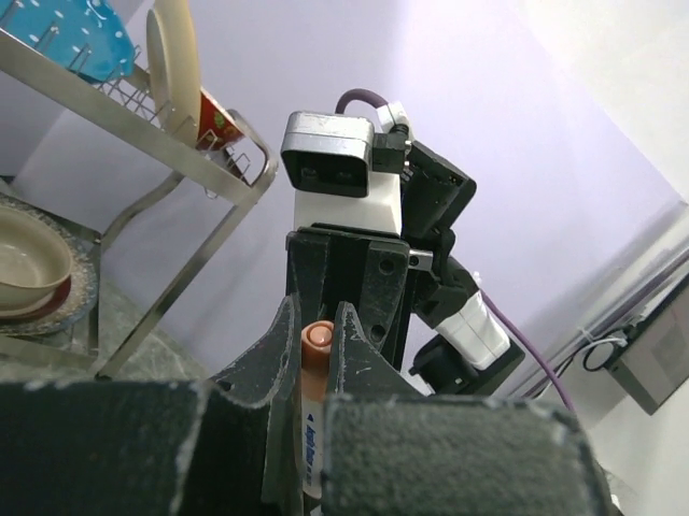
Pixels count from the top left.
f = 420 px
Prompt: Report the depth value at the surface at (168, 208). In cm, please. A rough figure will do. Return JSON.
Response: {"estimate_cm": 82}

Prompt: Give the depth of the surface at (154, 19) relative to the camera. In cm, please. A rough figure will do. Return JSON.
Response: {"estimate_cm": 46}

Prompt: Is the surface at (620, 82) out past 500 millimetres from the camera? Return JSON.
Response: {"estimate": true}

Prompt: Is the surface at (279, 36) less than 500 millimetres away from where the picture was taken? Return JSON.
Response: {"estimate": false}

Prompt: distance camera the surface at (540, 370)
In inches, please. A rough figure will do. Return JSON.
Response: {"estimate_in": 30}

